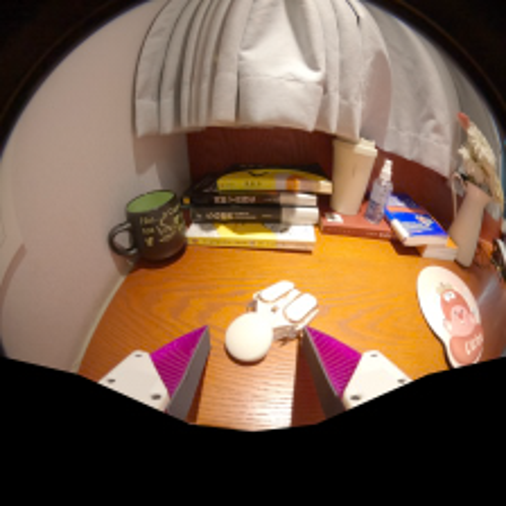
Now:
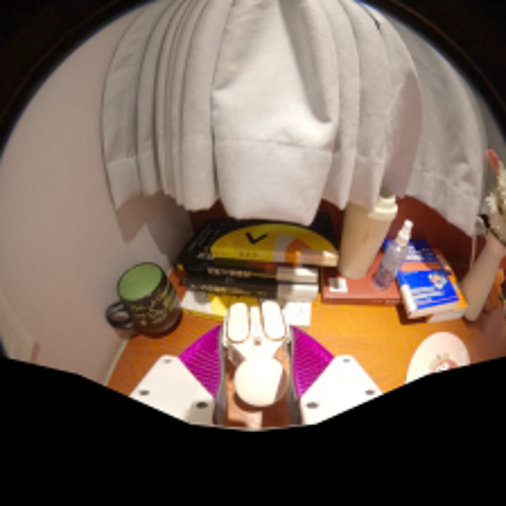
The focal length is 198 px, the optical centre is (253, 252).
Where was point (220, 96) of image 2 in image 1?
[245, 54]
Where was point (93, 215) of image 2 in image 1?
[116, 139]
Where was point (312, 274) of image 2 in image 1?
[312, 197]
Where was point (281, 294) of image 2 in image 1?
[285, 217]
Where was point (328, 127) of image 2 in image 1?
[319, 73]
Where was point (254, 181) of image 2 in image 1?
[270, 99]
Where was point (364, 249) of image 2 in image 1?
[354, 183]
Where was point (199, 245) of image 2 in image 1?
[203, 185]
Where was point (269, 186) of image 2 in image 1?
[282, 102]
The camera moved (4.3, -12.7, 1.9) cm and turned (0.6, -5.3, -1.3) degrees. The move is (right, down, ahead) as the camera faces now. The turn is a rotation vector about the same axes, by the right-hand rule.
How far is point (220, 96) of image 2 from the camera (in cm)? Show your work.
Same point in image 1: (245, 54)
Lens distortion: too large to triangulate
Depth ≈ 14.4 cm
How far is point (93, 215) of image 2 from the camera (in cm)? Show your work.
Same point in image 1: (116, 139)
Lens distortion: too large to triangulate
Depth ≈ 21.3 cm
